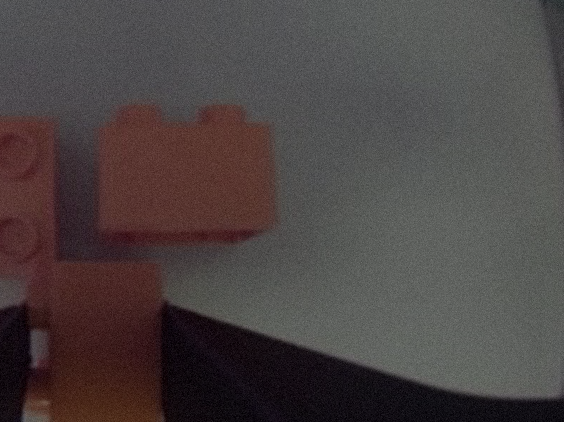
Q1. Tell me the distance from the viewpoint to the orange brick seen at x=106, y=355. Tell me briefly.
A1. The orange brick seen at x=106, y=355 sits about 10.2 cm away.

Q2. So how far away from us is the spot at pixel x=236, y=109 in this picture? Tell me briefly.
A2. Roughly 11.8 cm from the viewpoint.

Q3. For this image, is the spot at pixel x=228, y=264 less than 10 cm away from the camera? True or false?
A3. False.

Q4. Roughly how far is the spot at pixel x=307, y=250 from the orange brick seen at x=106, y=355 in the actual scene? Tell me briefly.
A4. About 6.0 cm, straight-line.

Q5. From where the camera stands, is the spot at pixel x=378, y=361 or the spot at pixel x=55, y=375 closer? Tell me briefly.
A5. The spot at pixel x=55, y=375 is closest.

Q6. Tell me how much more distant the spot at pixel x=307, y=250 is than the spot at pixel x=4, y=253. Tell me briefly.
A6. Around 3.9 cm, I think.

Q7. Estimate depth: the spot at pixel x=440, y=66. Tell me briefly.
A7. Close to 16.5 cm.

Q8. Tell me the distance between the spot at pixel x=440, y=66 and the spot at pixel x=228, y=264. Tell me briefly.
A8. My estimate is 7.7 cm.

